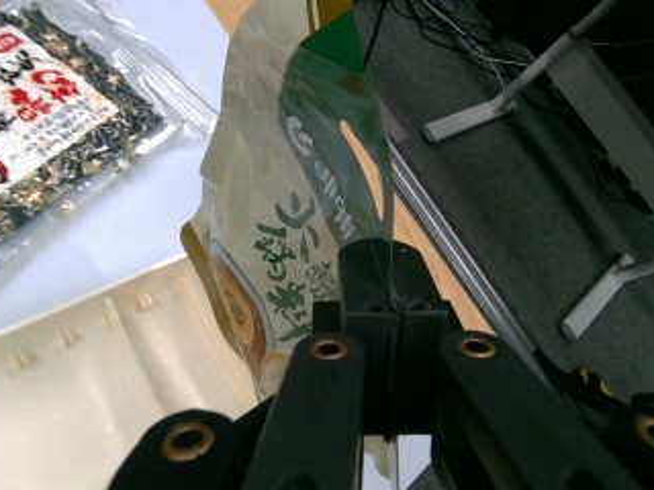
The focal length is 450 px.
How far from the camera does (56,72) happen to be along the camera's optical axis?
0.33 m

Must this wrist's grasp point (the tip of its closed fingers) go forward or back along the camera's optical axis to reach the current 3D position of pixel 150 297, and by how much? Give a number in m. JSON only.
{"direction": "forward", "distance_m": 0.191}

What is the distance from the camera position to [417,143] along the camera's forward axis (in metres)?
1.46

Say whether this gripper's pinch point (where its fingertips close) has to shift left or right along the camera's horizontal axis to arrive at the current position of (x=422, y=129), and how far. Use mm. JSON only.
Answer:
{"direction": "right", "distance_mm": 309}

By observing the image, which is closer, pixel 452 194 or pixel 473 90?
pixel 452 194

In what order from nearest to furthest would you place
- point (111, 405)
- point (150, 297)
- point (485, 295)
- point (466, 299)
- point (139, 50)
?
point (111, 405), point (150, 297), point (139, 50), point (466, 299), point (485, 295)

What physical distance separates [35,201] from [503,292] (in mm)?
1317

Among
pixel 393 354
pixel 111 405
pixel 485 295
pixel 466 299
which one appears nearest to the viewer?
pixel 393 354

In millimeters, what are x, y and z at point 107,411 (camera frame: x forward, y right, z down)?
(277, -136, 103)

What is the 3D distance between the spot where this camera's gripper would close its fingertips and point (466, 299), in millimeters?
367

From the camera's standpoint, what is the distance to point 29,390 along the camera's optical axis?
266 mm

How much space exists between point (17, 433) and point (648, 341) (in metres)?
1.85

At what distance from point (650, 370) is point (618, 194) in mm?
719

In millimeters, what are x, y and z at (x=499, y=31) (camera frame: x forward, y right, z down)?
(1871, 739, -914)

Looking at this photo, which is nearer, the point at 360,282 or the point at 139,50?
the point at 360,282

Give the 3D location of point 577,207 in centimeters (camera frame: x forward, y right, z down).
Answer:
(165.8, 95.2, -14.4)

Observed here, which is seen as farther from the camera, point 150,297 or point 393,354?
point 150,297

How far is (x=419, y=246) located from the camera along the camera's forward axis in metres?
0.46

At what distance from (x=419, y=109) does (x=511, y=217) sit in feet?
1.60

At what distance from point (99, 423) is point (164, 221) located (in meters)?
0.14

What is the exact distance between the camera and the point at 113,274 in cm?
31.2

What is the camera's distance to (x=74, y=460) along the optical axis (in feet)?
0.86

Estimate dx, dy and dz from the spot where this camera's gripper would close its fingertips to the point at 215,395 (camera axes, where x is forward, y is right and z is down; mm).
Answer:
(192, -88, 96)

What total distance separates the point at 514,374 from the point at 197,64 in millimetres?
413

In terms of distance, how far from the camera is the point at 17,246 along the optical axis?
0.29 meters

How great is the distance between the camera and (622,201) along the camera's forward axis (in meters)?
1.79

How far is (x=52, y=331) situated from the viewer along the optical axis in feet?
0.86
